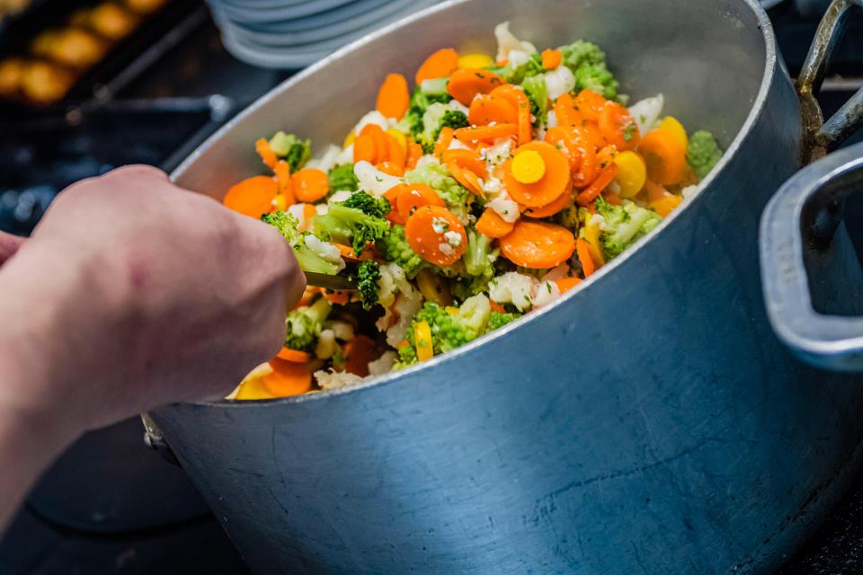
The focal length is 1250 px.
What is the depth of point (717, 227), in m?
0.589
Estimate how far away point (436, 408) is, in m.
0.576
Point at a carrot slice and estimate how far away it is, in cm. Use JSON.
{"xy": [538, 244], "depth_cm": 69.9}
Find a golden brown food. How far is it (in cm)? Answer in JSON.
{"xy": [45, 82], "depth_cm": 141.6}
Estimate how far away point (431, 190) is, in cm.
70.0
